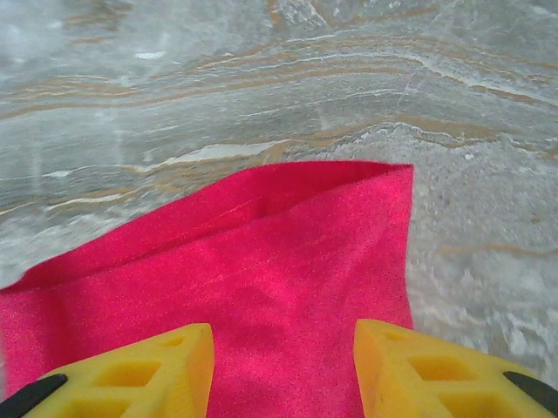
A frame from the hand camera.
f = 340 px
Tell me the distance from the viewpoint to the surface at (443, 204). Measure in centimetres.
Its depth is about 15.5 cm.

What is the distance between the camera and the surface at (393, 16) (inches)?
That's 6.4 in.

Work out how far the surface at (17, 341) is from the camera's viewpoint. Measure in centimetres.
About 13.8 cm.

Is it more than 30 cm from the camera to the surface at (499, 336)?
No.

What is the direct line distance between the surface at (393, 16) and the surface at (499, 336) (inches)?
That's roughly 6.2 in.

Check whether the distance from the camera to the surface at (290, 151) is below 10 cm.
No.

